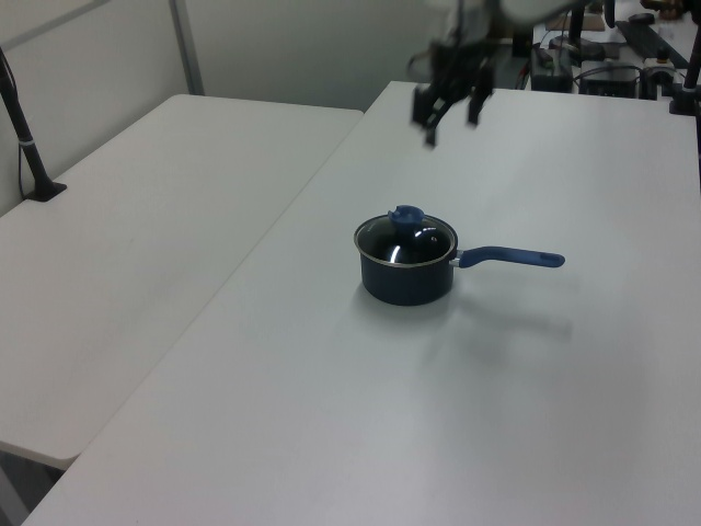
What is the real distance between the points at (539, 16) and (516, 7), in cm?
3.1
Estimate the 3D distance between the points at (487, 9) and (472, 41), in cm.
5.7
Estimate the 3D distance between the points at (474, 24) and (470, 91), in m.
0.122
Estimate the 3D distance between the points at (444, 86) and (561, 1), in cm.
22.9
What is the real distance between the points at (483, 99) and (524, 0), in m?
0.275
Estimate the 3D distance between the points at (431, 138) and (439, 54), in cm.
13.0
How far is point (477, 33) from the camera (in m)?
0.897
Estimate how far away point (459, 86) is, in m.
0.980
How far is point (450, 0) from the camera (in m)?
0.866
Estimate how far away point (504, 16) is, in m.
0.793
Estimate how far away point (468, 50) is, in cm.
91.6
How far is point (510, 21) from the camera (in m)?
0.796
